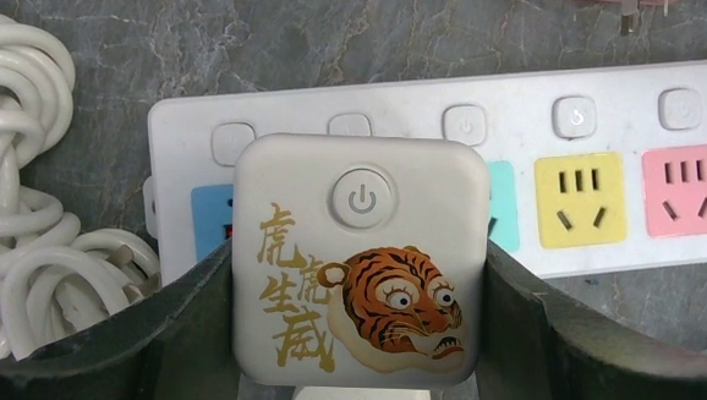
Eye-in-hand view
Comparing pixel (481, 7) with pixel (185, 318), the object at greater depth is pixel (481, 7).
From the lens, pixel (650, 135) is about 8in away.
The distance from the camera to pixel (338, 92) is 8in.
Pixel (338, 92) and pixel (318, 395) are 5in apart.
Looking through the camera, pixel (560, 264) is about 8in away.
